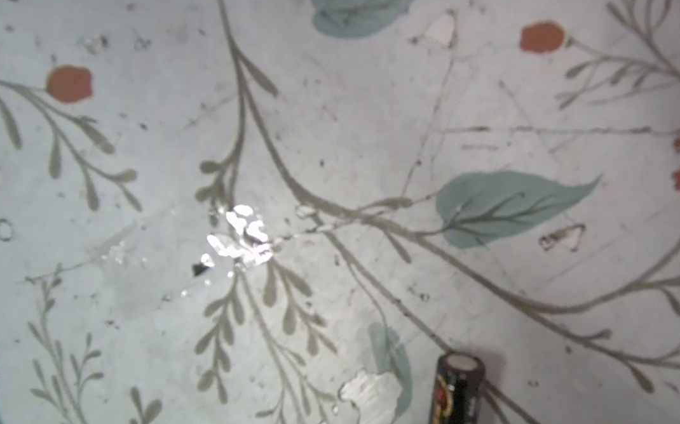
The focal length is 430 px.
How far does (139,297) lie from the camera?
110mm

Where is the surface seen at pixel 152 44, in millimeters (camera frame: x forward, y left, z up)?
(105, 37, 32)

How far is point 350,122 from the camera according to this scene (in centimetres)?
9.1

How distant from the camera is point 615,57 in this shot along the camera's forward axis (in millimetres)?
74

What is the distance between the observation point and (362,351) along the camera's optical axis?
0.09 meters

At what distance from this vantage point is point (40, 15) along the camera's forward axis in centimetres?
11.3

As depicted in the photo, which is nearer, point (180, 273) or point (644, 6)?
point (644, 6)

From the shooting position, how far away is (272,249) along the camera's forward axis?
9.9cm

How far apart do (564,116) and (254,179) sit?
2.56 inches

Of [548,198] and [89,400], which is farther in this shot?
[89,400]

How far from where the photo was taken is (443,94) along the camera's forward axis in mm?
85

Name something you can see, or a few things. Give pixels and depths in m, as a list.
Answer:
- floral mat (161, 89): 0.105 m

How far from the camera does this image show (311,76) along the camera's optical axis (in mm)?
94

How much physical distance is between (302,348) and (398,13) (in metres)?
0.07

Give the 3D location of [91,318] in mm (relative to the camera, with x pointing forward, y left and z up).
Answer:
(115, 57, -25)

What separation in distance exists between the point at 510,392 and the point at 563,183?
0.04 metres

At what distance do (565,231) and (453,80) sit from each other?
0.118 feet
